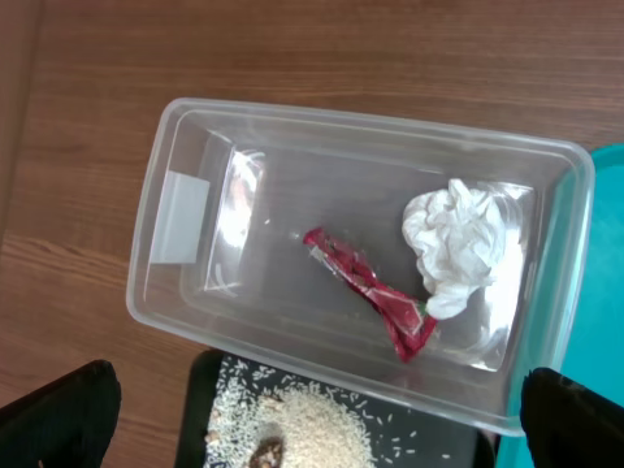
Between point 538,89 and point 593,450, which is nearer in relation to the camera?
point 593,450

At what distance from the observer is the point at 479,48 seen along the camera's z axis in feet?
1.223

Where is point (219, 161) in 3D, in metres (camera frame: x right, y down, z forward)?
(-0.092, -0.072, 0.423)

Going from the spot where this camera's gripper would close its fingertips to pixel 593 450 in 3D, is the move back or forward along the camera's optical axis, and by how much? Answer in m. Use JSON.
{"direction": "back", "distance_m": 0.025}

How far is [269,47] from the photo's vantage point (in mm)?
442

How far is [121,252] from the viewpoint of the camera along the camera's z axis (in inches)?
19.19

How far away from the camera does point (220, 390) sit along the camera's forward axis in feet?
1.416

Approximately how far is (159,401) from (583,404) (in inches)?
18.42

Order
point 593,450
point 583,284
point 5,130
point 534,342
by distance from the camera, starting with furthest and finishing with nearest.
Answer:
point 5,130
point 583,284
point 534,342
point 593,450

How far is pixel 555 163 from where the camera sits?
26.6 cm

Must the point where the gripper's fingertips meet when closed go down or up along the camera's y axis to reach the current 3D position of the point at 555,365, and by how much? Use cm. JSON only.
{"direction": "down", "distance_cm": 4.5}

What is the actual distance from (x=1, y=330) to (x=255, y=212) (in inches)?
15.12

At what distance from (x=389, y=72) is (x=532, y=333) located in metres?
0.262

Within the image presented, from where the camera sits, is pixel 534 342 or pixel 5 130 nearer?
pixel 534 342

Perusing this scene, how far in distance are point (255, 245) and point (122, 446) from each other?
27.8cm

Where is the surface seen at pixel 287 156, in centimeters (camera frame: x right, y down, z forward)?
(-2.4, -7.6, 41.9)

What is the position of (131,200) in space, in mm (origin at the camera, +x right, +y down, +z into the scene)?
(-206, -38, 487)

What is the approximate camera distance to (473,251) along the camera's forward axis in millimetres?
307

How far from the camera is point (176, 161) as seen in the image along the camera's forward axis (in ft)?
1.204

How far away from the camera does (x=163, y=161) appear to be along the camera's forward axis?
1.157 feet

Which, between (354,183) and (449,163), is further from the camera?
(354,183)

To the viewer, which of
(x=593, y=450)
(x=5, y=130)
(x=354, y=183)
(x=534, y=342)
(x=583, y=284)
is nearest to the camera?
(x=593, y=450)

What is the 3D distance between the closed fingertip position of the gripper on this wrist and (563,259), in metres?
0.224

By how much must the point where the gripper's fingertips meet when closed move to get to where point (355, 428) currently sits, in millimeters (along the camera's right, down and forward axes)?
(38, 144, 289)

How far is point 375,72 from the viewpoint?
40.3cm

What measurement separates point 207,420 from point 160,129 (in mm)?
290

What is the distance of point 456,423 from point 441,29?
1.154ft
